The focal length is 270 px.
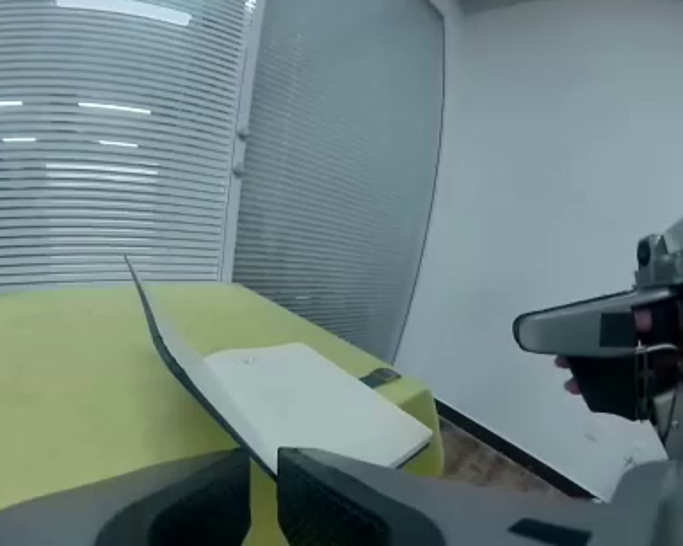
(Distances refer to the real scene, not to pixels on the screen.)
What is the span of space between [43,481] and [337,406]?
0.237 metres

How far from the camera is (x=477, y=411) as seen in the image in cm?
138.9

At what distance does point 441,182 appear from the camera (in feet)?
4.738

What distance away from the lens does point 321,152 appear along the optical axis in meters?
0.892

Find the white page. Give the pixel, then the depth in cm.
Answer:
(305,397), 22.9 cm

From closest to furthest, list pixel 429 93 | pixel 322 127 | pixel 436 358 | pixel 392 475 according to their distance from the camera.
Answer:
pixel 392 475
pixel 322 127
pixel 429 93
pixel 436 358

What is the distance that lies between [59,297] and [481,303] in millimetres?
1654

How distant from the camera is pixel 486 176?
53.85 inches

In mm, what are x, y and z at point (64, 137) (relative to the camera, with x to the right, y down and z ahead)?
(-554, -331, 361)

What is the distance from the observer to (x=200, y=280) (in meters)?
0.661

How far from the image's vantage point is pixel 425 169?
4.439 ft

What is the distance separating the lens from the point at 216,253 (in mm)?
682

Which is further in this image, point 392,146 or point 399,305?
point 399,305

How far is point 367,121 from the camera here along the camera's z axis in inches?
39.98

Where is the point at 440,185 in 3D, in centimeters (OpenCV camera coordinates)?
(52.6, -45.8, 144.7)

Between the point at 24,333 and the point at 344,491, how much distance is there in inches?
17.21

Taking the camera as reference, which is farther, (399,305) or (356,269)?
(399,305)

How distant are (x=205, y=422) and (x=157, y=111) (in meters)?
0.693
